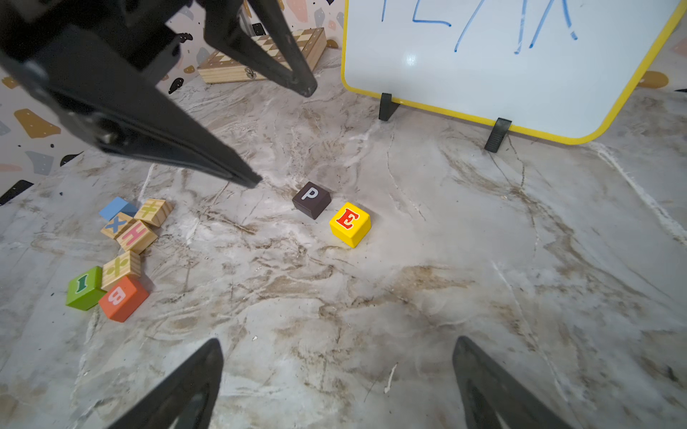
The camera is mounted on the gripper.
Q: To grasp the plain-wood cube seen at x=156, y=209, what opening width is needed?
A: 3.3 centimeters
B: 1.8 centimeters
A: A: 3.3 centimeters
Q: In this picture, how far from the camera is the plain-wood cube seen at x=156, y=209?
A: 14.4 centimeters
B: 29.0 centimeters
A: B: 29.0 centimeters
Q: How far away does the wood block seen at x=125, y=265 sit from the point where this was shot?
A: 12.6 centimeters
B: 24.9 centimeters
A: B: 24.9 centimeters
